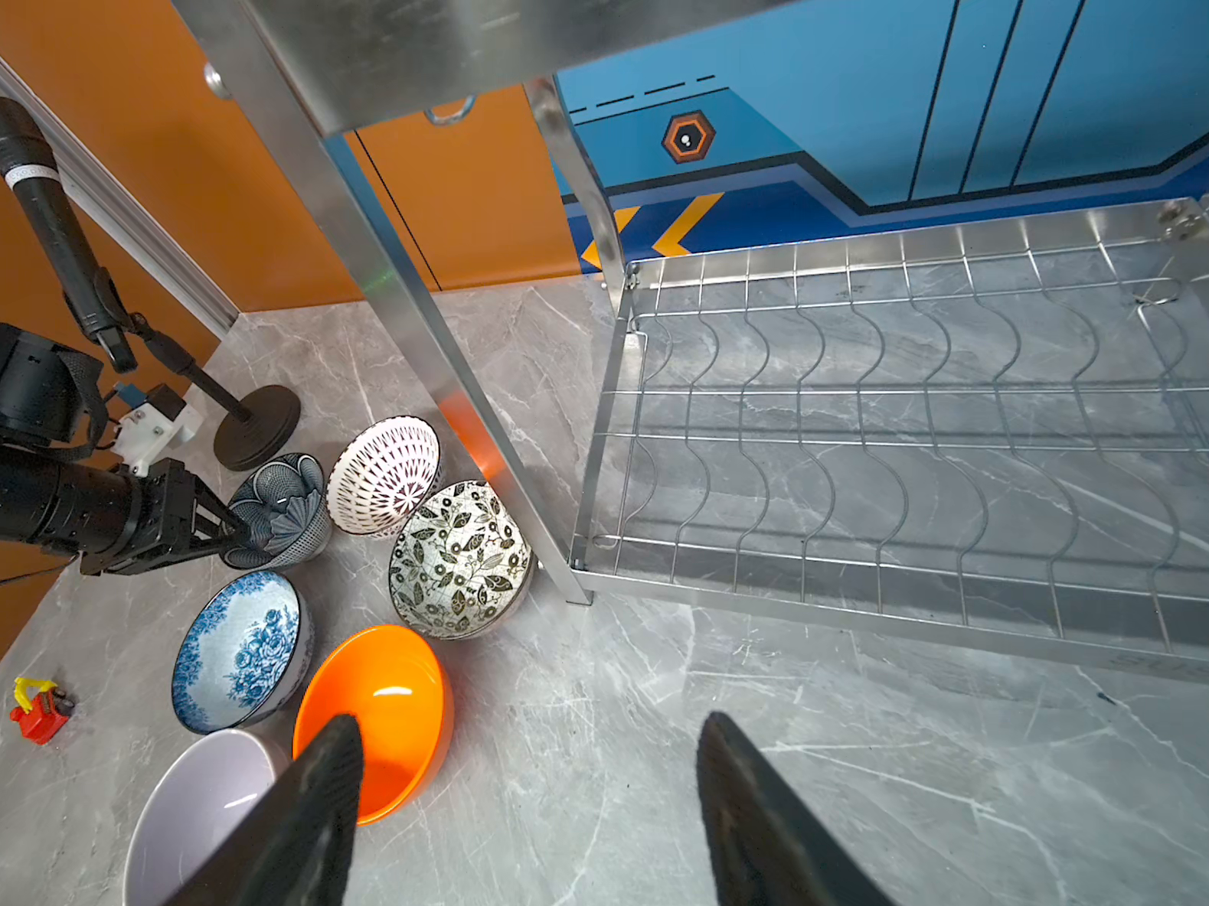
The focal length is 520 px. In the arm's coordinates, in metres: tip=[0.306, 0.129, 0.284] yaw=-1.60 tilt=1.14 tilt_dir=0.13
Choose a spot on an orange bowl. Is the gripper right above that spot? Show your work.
Orange bowl: pixel (382, 700)
Spot straight below the gripper: (686, 828)
Offset right in the image ≈ -0.201 m
Offset up in the image ≈ 0.072 m
Image right, in the arm's axes = (cos(yaw), sin(yaw)) = (cos(-1.60), sin(-1.60)) = (-0.029, -1.000)
Image up, in the arm's axes = (-sin(yaw), cos(yaw)) = (1.000, -0.029)
Move = offset right * image right + offset up * image up = -0.201 * (-0.029, -1.000) + 0.072 * (1.000, -0.029) = (0.078, 0.199) m
New position = tip + move = (0.306, 0.129) + (0.078, 0.199) = (0.384, 0.328) m
Distance to move = sqrt(0.078^2 + 0.199^2) = 0.214 m
Lined up (within 0.02 m)? 0.214 >= 0.02, so no
